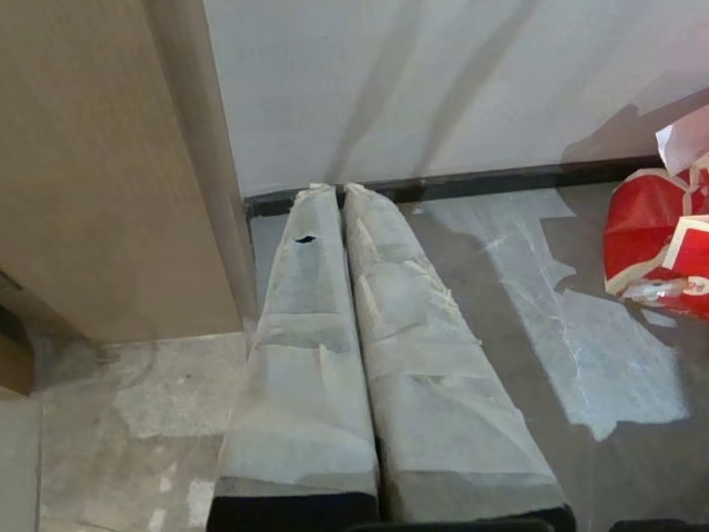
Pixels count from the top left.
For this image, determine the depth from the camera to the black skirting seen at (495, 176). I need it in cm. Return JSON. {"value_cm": 86}
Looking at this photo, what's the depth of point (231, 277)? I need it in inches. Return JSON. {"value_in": 24}
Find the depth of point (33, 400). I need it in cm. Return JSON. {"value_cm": 73}
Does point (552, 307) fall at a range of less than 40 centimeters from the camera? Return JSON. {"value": false}
